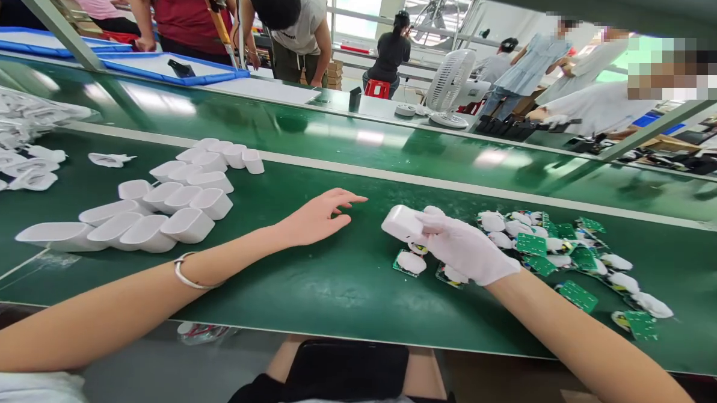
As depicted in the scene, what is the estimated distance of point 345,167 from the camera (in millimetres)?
419

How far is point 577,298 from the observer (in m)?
0.25

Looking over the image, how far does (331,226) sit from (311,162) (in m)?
0.23

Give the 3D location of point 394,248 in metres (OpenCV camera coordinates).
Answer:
(0.057, 0.098, 0.297)

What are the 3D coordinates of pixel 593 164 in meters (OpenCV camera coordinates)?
(1.057, -0.218, 0.790)

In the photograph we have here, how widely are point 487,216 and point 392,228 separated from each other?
23.3cm

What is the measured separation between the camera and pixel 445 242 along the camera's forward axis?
0.772ft

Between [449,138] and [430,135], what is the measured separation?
0.09 meters

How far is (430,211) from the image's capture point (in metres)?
0.35

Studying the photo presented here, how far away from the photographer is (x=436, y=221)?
0.22 meters

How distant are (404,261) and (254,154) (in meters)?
0.36

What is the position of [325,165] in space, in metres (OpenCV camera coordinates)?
(-0.071, -0.102, 0.412)

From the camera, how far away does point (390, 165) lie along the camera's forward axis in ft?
1.60

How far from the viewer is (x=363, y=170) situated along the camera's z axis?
1.398ft

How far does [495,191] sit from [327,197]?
0.43 m

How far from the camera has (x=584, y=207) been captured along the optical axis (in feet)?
1.43

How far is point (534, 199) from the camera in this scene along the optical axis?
0.44 meters
